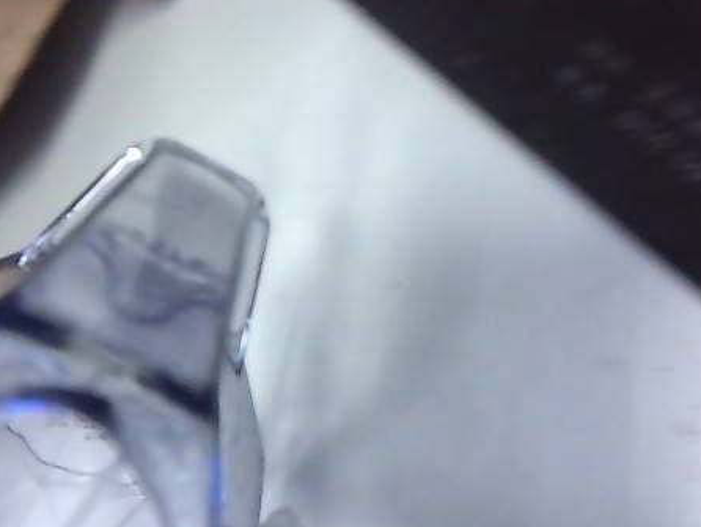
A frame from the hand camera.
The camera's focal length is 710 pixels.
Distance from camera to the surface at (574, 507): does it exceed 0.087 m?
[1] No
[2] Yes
2
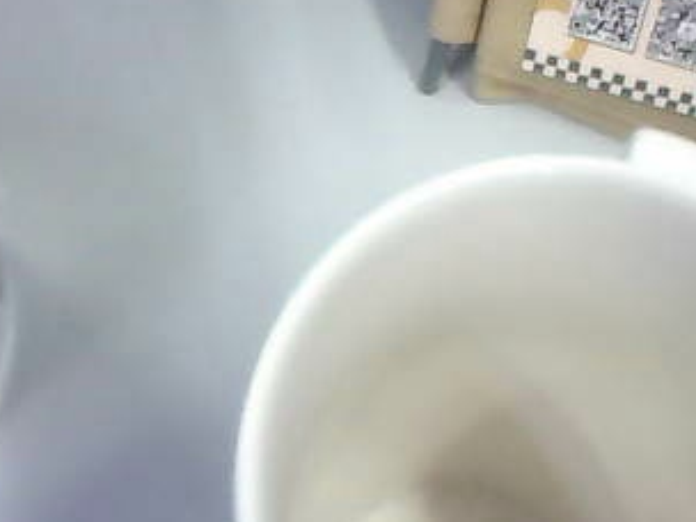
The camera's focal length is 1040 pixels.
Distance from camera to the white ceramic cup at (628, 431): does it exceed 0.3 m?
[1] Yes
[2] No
2
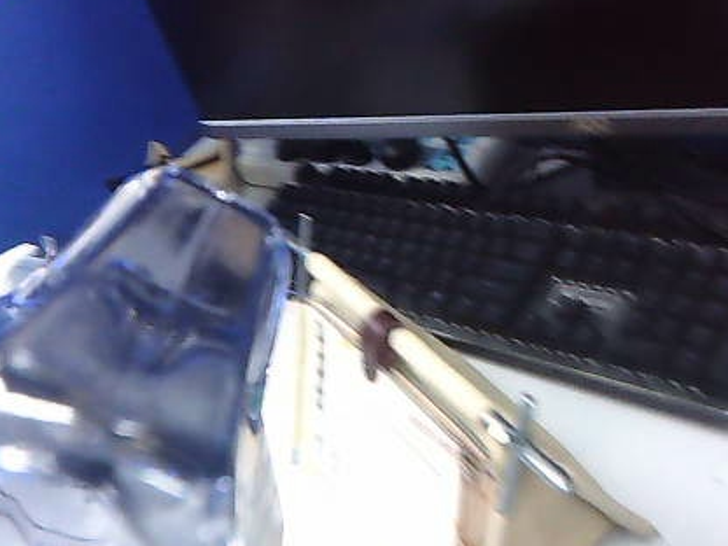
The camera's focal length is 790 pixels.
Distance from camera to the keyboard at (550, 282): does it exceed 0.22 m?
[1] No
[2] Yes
2
